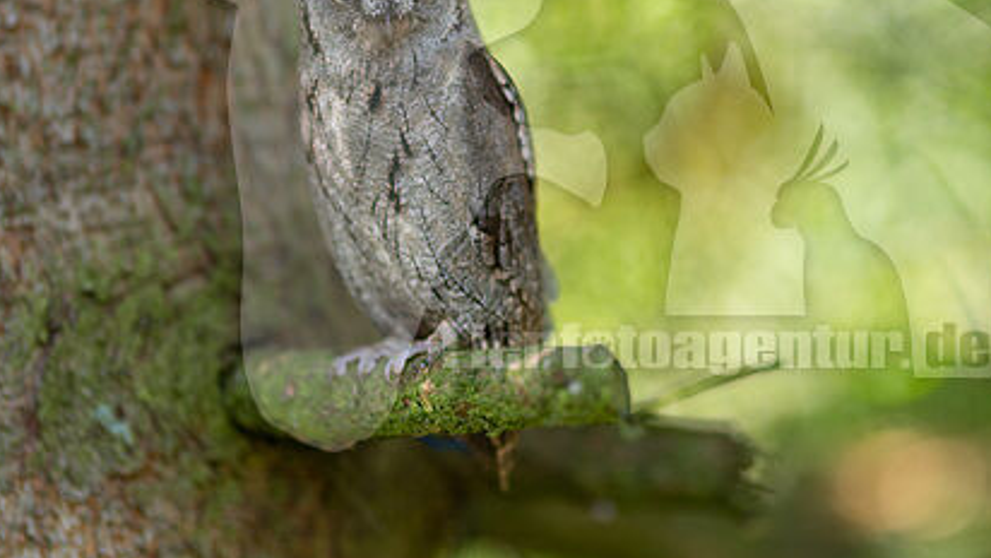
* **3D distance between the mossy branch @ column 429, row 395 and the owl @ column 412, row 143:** 109 millimeters
